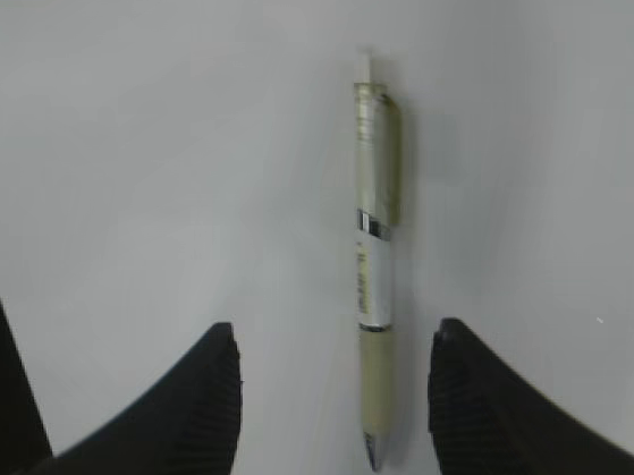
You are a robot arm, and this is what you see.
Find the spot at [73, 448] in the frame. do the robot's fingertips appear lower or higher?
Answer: higher
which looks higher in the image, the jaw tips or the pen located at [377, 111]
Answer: the pen located at [377, 111]
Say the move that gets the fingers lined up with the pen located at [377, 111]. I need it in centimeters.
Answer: right 1.7 centimetres, up 2.8 centimetres
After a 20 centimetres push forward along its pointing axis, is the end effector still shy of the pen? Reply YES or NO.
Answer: NO
